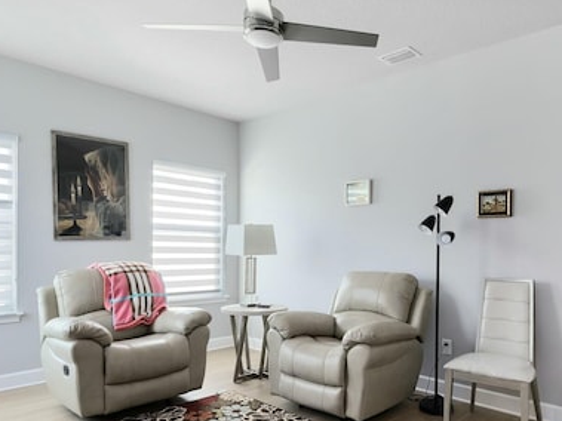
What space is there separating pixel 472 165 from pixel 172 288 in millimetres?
3324

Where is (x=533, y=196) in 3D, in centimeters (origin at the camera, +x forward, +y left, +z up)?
(297, -177, 10)

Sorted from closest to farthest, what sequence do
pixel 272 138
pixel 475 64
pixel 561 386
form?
pixel 561 386, pixel 475 64, pixel 272 138

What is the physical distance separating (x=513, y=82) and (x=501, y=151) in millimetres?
495

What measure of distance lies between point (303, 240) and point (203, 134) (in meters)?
1.71

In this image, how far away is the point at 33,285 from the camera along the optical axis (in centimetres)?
404

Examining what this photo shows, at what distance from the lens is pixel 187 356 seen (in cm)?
331

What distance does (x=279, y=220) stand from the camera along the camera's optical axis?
16.3 feet

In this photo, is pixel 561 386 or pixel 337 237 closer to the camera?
pixel 561 386

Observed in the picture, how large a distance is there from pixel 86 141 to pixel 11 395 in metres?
2.22

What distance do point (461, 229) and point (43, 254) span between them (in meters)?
3.51

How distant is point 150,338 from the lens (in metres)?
3.34

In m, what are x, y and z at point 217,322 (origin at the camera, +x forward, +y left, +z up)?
(5.20, 0.71, -1.30)

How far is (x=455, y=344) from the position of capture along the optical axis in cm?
331

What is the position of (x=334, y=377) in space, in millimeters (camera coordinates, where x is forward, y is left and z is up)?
(2767, -346, -1068)

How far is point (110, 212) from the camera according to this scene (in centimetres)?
455

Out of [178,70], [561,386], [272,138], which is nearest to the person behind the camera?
[561,386]

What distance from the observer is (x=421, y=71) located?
372 centimetres

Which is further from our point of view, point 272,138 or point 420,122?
point 272,138

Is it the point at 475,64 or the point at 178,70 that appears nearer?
the point at 475,64

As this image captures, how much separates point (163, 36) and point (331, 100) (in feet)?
5.54

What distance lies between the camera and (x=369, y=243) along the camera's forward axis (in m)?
4.01

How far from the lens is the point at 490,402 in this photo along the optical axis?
9.95ft
